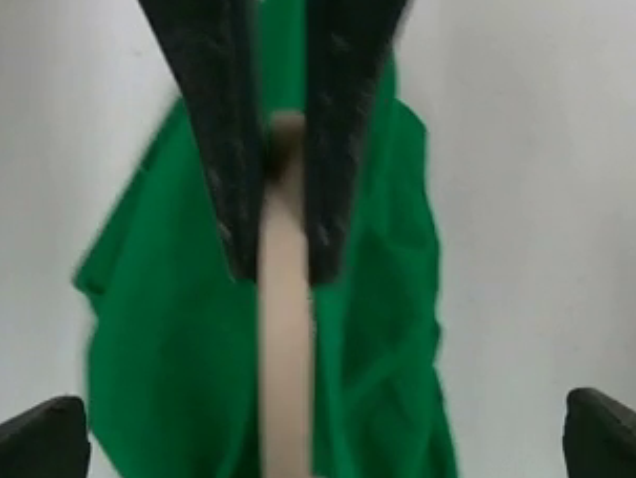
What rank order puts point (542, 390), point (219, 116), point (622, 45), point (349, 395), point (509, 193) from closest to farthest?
point (219, 116) → point (349, 395) → point (542, 390) → point (509, 193) → point (622, 45)

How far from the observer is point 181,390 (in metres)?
0.393

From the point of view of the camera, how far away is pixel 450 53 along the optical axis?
49.9cm

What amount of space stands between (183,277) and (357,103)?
0.294 m

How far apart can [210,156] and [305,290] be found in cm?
2.7

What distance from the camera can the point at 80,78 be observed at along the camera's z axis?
17.95 inches

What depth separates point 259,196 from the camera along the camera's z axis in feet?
0.423

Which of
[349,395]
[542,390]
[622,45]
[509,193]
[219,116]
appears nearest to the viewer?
[219,116]

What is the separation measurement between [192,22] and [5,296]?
33.9 centimetres

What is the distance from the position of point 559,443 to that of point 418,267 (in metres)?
0.124

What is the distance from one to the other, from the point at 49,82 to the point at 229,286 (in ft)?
0.503

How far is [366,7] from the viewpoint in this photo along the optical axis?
0.106 m

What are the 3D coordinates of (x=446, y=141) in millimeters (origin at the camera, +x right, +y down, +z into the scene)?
(74, -55, 479)

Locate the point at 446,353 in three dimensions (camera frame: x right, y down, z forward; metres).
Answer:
(0.068, 0.061, 0.437)

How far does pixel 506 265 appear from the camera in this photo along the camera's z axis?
1.508ft

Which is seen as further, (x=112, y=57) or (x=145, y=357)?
(x=112, y=57)

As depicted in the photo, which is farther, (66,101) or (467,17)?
(467,17)

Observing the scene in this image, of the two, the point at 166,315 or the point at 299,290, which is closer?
the point at 299,290

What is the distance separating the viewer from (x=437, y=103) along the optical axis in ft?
1.593

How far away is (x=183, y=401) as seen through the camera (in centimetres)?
39.2

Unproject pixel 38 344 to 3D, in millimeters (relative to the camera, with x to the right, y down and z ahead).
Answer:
(-136, 52, 407)

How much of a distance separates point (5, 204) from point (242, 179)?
1.105 ft

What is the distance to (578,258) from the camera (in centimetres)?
46.8
